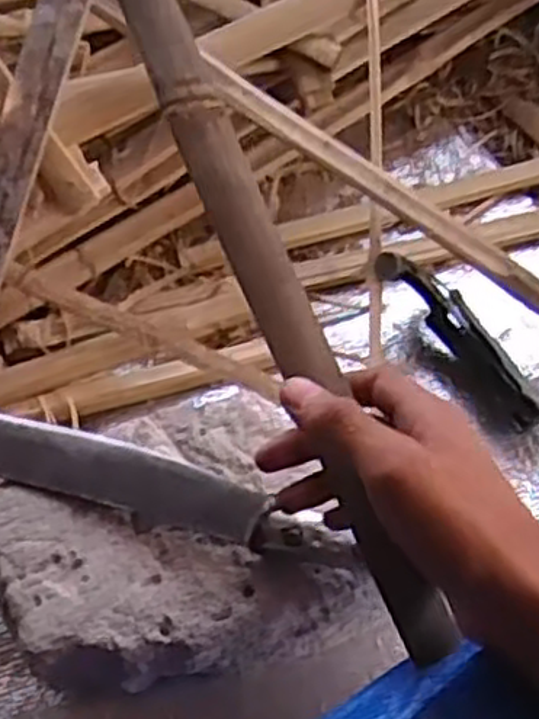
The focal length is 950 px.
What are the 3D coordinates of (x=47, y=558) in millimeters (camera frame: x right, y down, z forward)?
(-123, 111, 525)

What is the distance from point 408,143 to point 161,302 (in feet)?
0.878

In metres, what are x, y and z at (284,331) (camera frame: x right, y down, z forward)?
(0.007, -0.012, 0.426)

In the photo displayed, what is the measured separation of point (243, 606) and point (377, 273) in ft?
0.910

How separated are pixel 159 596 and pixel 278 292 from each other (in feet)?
0.615

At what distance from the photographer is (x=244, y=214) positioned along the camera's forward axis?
0.432 m

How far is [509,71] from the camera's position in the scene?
33.71 inches

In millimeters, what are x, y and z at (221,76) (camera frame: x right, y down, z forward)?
(-33, -198, 699)

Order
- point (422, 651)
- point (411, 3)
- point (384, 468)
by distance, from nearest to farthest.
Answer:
1. point (384, 468)
2. point (422, 651)
3. point (411, 3)

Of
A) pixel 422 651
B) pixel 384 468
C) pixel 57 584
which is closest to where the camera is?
pixel 384 468

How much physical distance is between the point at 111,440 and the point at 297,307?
172 millimetres

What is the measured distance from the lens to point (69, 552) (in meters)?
0.525

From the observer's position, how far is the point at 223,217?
1.415ft

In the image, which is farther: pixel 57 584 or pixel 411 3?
pixel 411 3

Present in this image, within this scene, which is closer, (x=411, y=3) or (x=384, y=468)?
(x=384, y=468)

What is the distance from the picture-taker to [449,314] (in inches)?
26.19

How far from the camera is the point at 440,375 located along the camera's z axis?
0.673 meters

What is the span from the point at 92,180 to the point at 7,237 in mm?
78

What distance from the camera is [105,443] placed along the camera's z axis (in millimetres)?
547

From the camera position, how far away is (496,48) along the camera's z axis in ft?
2.861

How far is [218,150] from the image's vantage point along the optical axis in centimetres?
43.3

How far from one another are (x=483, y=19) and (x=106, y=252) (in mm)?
380

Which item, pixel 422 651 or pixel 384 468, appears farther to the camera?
pixel 422 651
